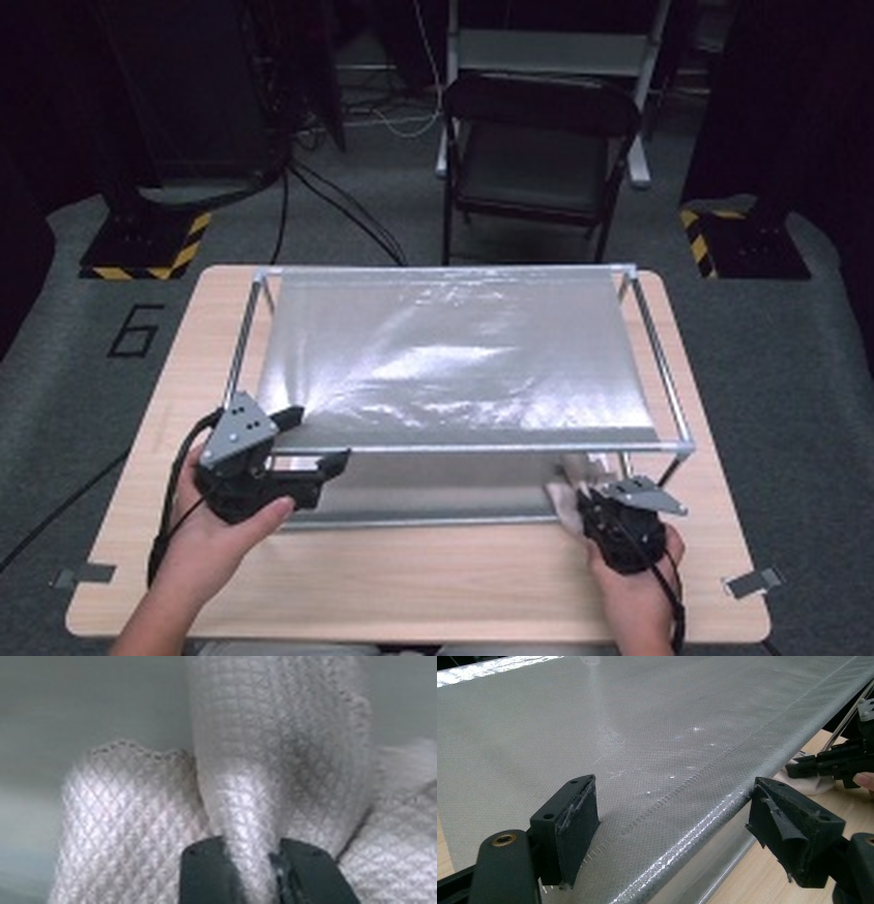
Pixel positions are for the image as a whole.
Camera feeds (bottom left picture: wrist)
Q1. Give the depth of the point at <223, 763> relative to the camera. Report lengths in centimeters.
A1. I'd say 10.8 centimeters.

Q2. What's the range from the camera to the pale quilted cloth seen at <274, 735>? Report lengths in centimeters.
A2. The pale quilted cloth seen at <274, 735> sits about 10.9 centimeters away.

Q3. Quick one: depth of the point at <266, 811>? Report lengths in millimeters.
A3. 101 millimeters from the camera.

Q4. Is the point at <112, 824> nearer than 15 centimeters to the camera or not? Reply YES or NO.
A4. YES

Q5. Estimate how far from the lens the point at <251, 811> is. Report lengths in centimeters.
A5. That's 10.0 centimeters.

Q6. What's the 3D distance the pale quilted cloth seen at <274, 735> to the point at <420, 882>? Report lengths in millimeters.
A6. Roughly 39 millimeters in a straight line.

